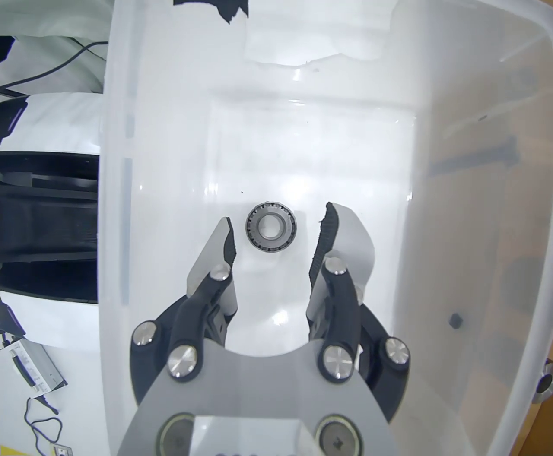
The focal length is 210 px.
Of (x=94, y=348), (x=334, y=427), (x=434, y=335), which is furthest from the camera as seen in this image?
(x=94, y=348)

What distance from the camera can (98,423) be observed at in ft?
2.467

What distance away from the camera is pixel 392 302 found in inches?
6.69

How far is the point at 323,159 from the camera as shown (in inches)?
6.49

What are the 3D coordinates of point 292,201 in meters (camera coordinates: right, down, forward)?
(0.019, -0.015, 0.167)

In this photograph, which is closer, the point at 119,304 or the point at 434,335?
the point at 434,335

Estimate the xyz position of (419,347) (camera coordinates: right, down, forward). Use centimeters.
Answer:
(11.3, 9.6, 14.5)

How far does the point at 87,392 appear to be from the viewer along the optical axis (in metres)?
0.747

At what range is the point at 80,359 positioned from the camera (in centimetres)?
74.2

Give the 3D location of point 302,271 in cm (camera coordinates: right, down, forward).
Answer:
(2.7, 4.3, 17.0)

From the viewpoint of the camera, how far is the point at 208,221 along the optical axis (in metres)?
0.169

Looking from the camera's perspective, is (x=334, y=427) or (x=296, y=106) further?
(x=296, y=106)

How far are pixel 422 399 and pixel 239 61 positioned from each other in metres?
0.291

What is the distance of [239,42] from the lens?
161 mm

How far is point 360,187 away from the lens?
0.543 ft

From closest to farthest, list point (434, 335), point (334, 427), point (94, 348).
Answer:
point (334, 427)
point (434, 335)
point (94, 348)

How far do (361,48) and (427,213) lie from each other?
0.144m

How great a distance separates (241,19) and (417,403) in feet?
1.079

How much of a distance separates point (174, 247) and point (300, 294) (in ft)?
0.364

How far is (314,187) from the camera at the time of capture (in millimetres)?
166

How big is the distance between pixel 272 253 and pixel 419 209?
0.123m

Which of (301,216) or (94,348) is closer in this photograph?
(301,216)

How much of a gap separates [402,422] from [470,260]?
0.471 ft
